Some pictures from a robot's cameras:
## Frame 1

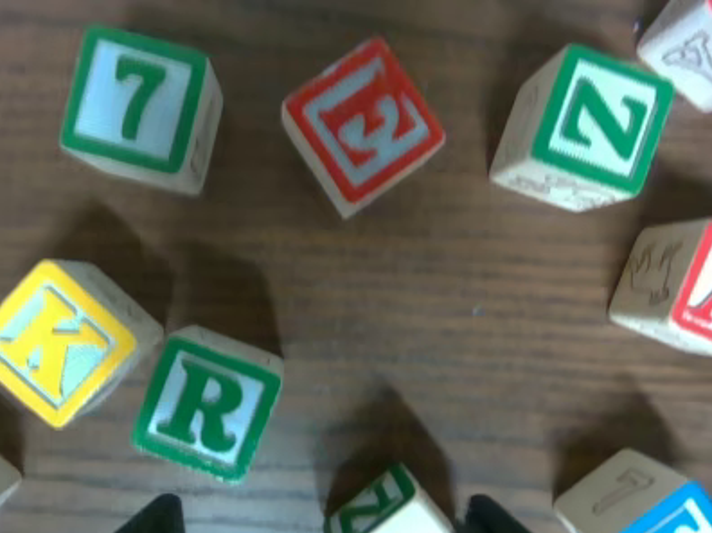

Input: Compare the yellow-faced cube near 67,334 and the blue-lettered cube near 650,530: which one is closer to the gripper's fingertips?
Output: the yellow-faced cube
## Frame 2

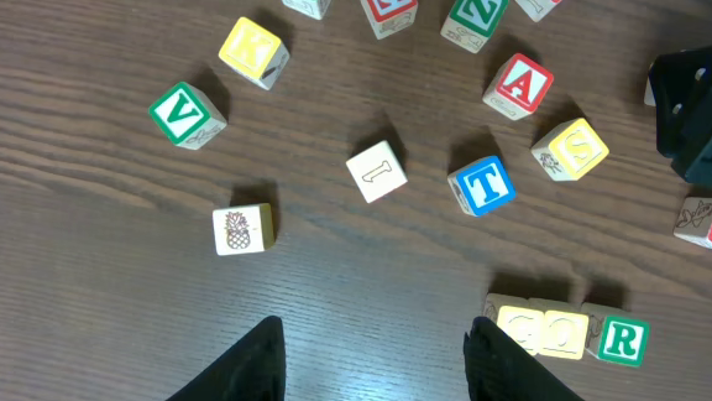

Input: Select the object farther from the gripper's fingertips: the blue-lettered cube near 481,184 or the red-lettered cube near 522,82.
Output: the red-lettered cube
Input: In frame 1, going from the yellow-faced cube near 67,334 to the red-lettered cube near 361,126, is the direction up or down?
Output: up
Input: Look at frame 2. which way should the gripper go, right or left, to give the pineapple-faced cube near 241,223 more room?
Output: right
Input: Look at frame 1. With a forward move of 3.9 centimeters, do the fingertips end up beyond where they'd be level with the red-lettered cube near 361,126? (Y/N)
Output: N
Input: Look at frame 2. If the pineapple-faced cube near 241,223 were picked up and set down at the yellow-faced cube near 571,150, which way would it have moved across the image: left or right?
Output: right
